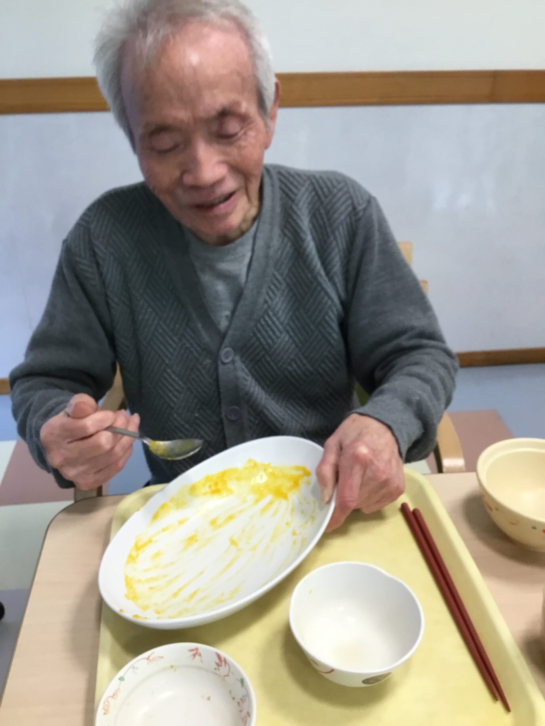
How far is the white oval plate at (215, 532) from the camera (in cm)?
63.7
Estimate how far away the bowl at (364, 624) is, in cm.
56.0
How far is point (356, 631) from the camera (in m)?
0.53
